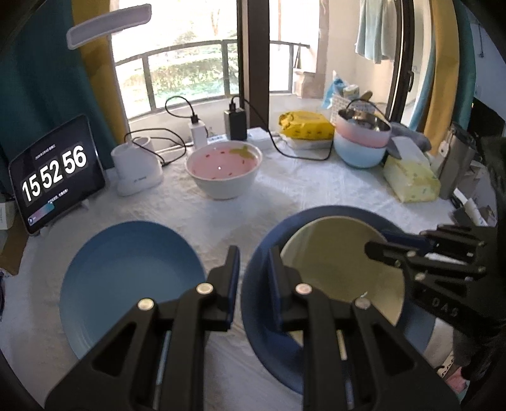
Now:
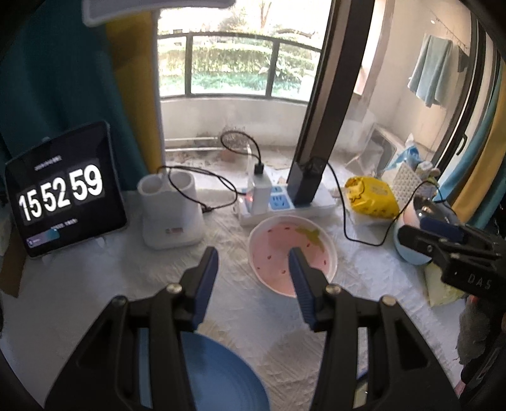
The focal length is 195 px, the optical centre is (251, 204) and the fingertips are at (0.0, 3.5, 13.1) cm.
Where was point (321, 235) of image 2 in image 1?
[249, 148]
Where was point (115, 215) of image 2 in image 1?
[96, 179]
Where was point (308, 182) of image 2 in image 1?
[235, 118]
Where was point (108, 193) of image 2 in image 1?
[91, 163]
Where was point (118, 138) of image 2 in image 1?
[95, 124]
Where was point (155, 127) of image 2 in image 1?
[120, 113]
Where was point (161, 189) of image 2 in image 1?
[127, 149]
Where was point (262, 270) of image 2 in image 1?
[201, 176]
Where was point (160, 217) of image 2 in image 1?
[129, 171]
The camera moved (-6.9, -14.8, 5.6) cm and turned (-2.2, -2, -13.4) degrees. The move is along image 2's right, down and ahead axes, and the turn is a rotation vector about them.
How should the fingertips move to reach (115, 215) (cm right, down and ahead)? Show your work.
In image 1: (96, 179)
Lens distortion: too large to triangulate
Depth ~ 24.7 cm
Right of the camera ~ -21.2 cm
Down from the camera ~ 1.8 cm
From the fingertips = (right, down, depth) - fingertips = (-21.2, 1.8, 24.7) - (0.0, 3.5, 13.1) = (-21.2, -1.7, 11.6) cm
Between the fingers? no
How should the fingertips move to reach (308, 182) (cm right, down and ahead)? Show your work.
In image 1: (235, 118)
Lens distortion: too large to triangulate
Depth ~ 29.9 cm
Right of the camera ~ 9.1 cm
Down from the camera ~ -3.4 cm
From the fingertips = (right, down, depth) - fingertips = (9.1, -3.4, 29.9) - (0.0, 3.5, 13.1) = (9.1, -6.9, 16.8) cm
Between the fingers? no
